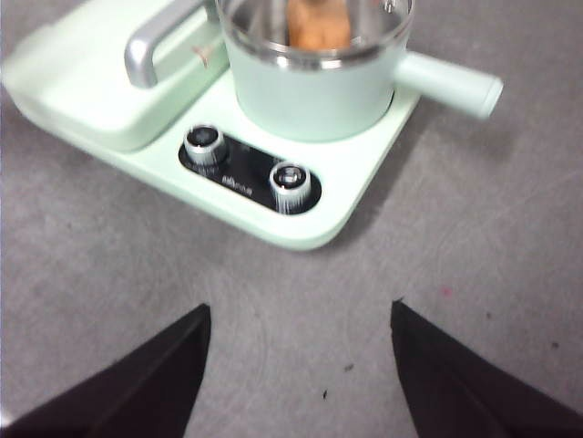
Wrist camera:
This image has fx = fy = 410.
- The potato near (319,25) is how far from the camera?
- About 33 cm
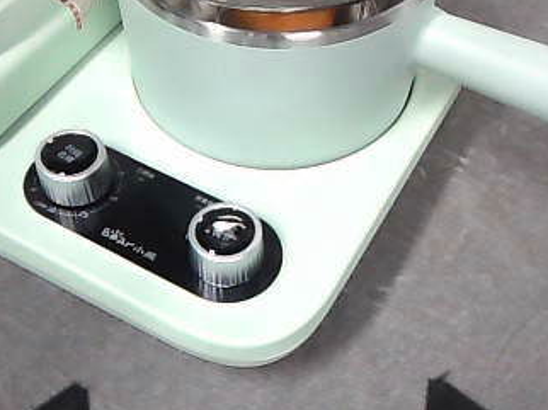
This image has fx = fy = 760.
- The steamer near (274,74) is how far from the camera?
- About 33 cm
